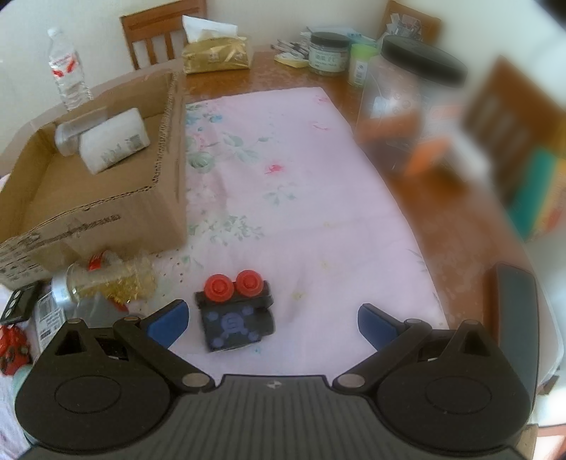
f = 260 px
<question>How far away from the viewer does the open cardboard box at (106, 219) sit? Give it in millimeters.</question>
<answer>163 mm</answer>
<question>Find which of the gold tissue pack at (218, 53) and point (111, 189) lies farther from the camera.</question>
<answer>the gold tissue pack at (218, 53)</answer>
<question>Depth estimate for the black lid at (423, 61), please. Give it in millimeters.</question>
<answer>158 mm</answer>
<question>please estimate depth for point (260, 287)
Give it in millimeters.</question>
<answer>177 mm</answer>
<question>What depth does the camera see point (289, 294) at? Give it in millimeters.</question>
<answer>201 mm</answer>
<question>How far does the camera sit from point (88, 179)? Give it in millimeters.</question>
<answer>257 mm</answer>
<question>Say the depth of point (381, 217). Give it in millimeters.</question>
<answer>237 mm</answer>
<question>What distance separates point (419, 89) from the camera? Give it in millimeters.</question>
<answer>182 mm</answer>
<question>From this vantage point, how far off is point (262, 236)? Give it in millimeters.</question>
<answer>229 mm</answer>
